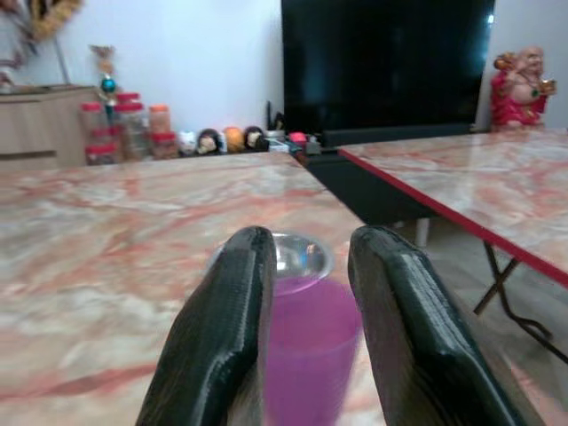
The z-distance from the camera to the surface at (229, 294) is 6.6 centimetres.
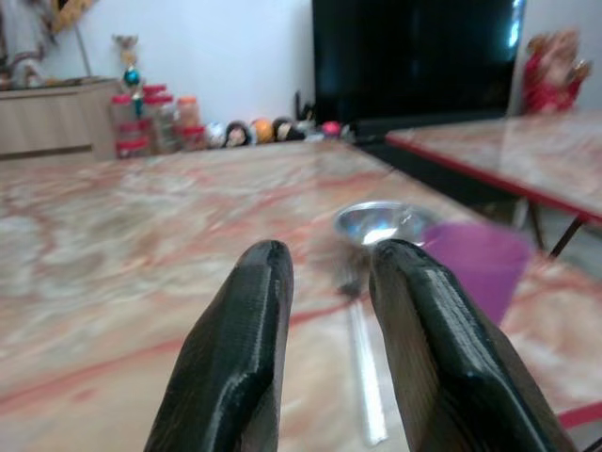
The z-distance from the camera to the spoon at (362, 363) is 28.2 centimetres.
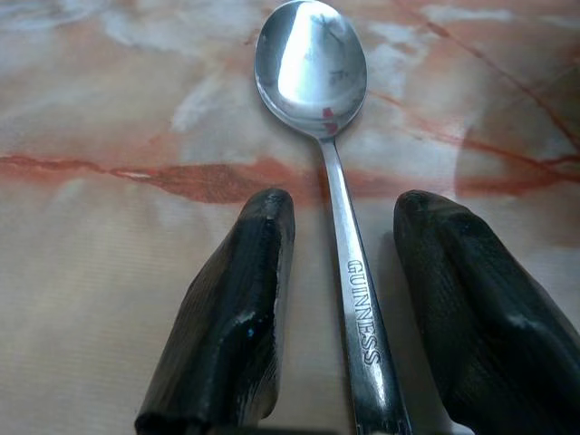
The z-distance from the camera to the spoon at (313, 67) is 12.6 centimetres.
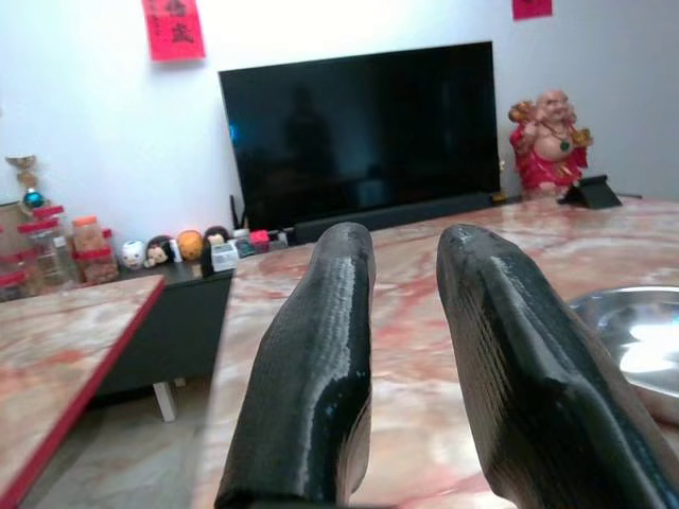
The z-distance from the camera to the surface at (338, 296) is 6.8 centimetres.
